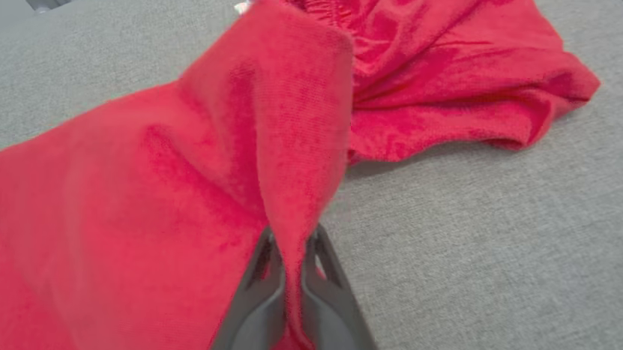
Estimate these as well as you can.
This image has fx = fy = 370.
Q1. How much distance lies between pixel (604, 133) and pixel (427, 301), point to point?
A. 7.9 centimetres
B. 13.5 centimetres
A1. B.

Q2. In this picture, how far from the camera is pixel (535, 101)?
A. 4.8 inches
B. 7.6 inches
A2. B.

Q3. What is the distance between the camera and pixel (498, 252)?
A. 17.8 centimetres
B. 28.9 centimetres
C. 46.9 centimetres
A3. A.

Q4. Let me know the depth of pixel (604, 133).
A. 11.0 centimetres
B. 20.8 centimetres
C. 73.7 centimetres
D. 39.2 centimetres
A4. B.

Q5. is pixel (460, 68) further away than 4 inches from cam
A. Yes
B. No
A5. A.

